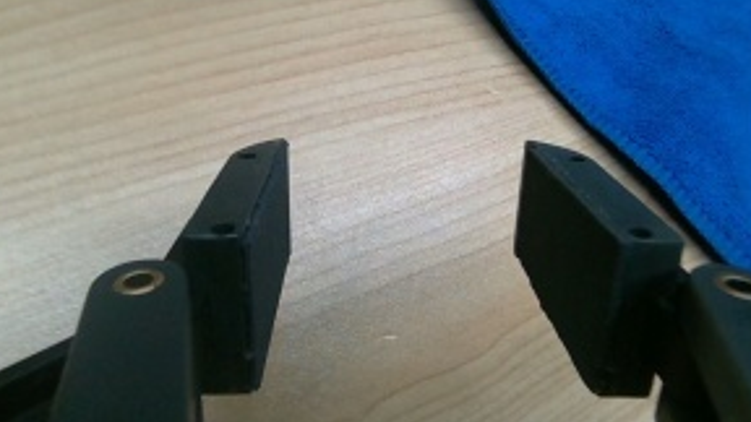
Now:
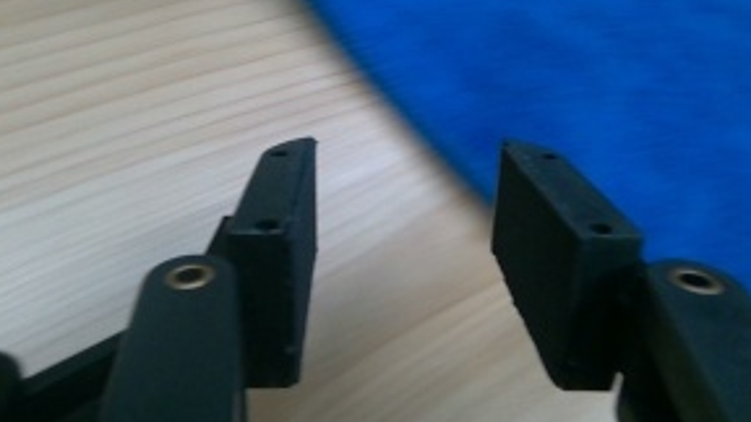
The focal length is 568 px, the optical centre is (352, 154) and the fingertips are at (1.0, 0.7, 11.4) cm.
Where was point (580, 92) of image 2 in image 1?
[730, 97]
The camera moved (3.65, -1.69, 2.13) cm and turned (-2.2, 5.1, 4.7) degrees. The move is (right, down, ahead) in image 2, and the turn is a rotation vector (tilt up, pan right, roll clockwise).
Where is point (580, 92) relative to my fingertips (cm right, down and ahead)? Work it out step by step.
Match in image 1: (730, 97)
Lens distortion: small
With the camera's turn undone = (730, 97) rotated by (2.2, -5.1, -4.7) degrees = (656, 51)
Shift in x = 656 - 580 = 76 px
Pixels from centre = 656 - 352 = 304 px
Depth = (focal length × move right - pixels from centre × move ahead) / shift = (568 × 3.65 - 304 × 2.13) / 76 = (2073.2 - 647.52) / 76 = 1425.68 / 76 = 18.8 cm
Right of the camera = (x - centre x) × depth / focal length = (580 - 352) × 18.8 / 568 = 7.5 cm
Down from the camera = (y - centre y) × depth / focal length = (92 - 154) × 18.8 / 568 = -2.1 cm
From the fingertips = (right, down, depth) - fingertips = (7.5, -2.1, 18.8) - (1.0, 0.7, 11.4) = (6.5, -2.8, 7.4) cm
Between the fingers? no
